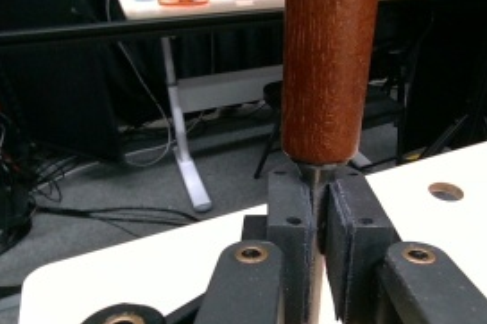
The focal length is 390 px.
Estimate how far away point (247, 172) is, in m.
1.778
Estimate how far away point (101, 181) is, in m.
1.724
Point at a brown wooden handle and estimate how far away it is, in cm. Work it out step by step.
Pixel: (330, 18)
Endpoints: (285, 71), (367, 74)
Apparent size = sqrt((367 - 285)**2 + (74 - 71)**2) = 82 px
Actual size ~ 1.9 cm
Depth = focal length * actual size / apparent size = 390 * 1.9 / 82 = 9.0 cm
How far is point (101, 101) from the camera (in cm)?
159.9
